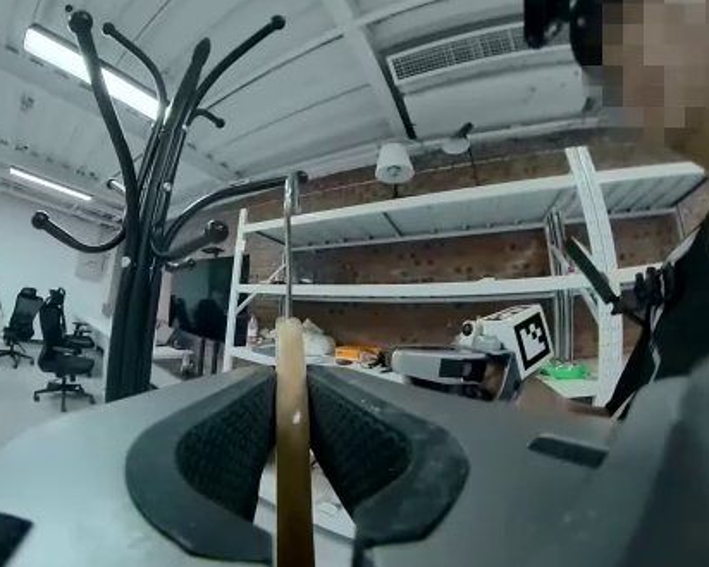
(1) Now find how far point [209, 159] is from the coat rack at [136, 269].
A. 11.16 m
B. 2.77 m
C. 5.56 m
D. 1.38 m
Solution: B.
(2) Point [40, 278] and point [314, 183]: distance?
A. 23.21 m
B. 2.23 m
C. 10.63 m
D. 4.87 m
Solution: D.
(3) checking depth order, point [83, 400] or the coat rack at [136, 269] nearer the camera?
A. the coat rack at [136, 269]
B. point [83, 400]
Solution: A.
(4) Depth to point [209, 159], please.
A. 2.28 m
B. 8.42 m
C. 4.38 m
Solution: A.
